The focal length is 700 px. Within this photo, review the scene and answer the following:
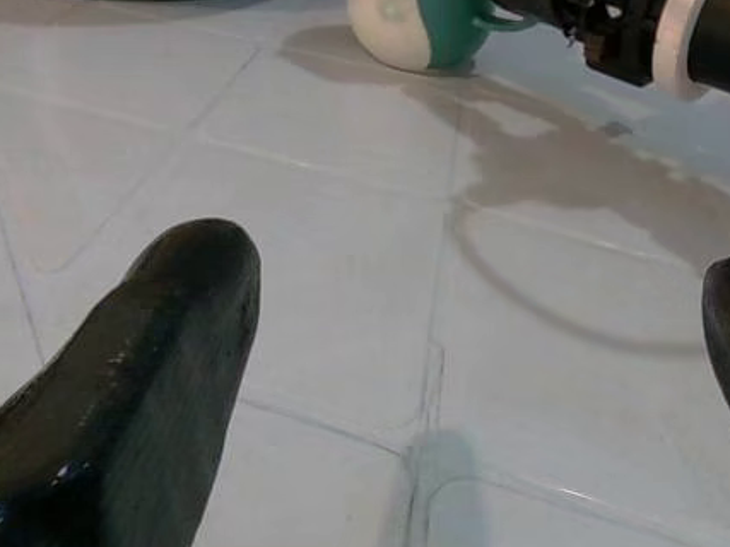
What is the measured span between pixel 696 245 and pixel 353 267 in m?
0.132

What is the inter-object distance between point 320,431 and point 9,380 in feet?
0.250

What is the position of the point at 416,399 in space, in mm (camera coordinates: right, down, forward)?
(14, 33, 183)

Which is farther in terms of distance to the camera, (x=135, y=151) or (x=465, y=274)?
(x=135, y=151)

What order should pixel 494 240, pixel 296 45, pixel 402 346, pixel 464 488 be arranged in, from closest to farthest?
pixel 464 488 → pixel 402 346 → pixel 494 240 → pixel 296 45

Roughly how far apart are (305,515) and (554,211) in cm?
15.7

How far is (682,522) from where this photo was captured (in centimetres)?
16.0

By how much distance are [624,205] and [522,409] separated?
0.124m

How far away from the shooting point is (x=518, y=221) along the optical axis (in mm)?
254

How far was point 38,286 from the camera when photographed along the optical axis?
0.675 ft

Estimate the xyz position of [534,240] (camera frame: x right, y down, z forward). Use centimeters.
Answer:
(6.1, -1.2, 24.5)

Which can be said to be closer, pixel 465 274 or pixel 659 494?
pixel 659 494

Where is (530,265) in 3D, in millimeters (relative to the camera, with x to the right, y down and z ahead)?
(56, -3, 233)

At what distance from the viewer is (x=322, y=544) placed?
150mm

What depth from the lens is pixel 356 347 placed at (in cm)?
19.6

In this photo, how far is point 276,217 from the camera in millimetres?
243

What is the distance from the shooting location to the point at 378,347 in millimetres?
197

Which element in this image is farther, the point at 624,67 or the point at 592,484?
the point at 624,67

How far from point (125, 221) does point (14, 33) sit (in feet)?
0.593

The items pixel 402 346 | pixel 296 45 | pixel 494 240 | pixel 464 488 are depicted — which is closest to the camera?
pixel 464 488

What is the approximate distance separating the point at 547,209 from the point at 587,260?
32 mm

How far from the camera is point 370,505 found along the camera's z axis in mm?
158

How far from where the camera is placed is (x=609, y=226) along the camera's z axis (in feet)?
0.841
